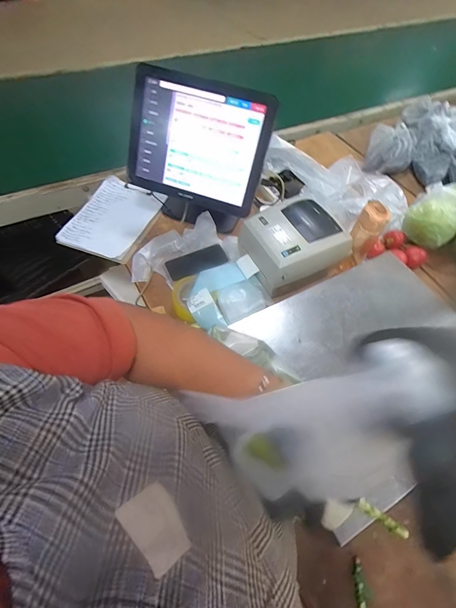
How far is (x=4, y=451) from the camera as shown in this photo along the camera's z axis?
17.6 centimetres

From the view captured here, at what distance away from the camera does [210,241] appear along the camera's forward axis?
83.9 centimetres

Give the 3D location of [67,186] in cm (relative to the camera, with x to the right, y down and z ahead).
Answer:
(-40.6, -29.8, 80.6)

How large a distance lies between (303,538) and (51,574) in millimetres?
565

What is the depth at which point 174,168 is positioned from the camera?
725 mm

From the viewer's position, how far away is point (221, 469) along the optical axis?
284 mm

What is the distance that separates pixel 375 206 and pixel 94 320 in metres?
0.67

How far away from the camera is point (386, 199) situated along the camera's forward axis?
0.95 metres

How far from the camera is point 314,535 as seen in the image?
584 millimetres

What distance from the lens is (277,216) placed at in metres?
0.75

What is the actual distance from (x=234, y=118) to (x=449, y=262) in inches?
28.42

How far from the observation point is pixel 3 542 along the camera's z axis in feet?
0.47

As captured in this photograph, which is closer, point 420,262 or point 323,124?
point 420,262

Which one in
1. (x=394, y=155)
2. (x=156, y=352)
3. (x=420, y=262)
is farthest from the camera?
(x=394, y=155)

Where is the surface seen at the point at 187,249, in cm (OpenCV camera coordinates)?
(-10.3, -14.0, 81.3)

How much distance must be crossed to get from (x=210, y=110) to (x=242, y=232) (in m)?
0.27

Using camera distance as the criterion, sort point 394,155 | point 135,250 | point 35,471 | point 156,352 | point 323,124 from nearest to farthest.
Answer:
point 35,471
point 156,352
point 135,250
point 394,155
point 323,124

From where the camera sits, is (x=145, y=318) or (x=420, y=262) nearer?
(x=145, y=318)

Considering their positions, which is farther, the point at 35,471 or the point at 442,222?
the point at 442,222

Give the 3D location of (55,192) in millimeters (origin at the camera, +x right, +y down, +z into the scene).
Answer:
(-433, -281, 801)

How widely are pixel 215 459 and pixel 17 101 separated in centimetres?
91.7

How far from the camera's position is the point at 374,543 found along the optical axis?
1.910ft
